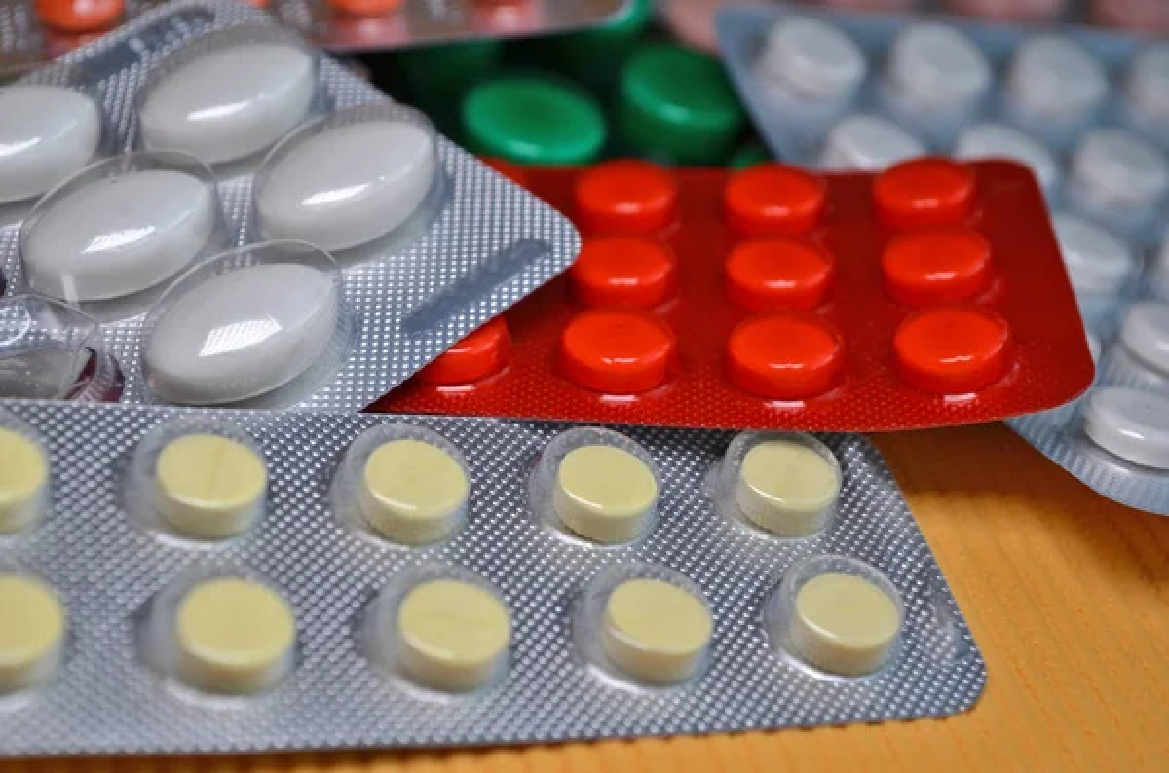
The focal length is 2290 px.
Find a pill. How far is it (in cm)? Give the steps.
Location: (119, 234)
Edge pixels: (24, 265), (217, 201)
Size in the image = sqrt((217 - 24)^2 + (265 - 201)^2) = 203 px
Real size ≈ 1.6 cm
Distance from the camera = focal length * real size / size in the image = 2290 * 1.6 / 203 = 18.0 cm
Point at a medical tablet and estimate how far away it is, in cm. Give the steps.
Location: (228, 102)
Edge pixels: (141, 129), (314, 73)
Size in the image = sqrt((314 - 141)^2 + (129 - 73)^2) = 182 px
Real size ≈ 1.5 cm
Distance from the camera = focal length * real size / size in the image = 2290 * 1.5 / 182 = 18.9 cm
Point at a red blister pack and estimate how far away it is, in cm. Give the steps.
Location: (784, 304)
Edge pixels: (375, 409), (1070, 287)
Size in the image = sqrt((1070 - 375)^2 + (409 - 287)^2) = 706 px
Real size ≈ 5.8 cm
Distance from the camera = focal length * real size / size in the image = 2290 * 5.8 / 706 = 18.8 cm
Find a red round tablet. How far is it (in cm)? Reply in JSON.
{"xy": [786, 355], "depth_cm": 18.0}
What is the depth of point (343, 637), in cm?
16.2
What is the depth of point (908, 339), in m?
0.18
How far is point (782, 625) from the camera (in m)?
0.17
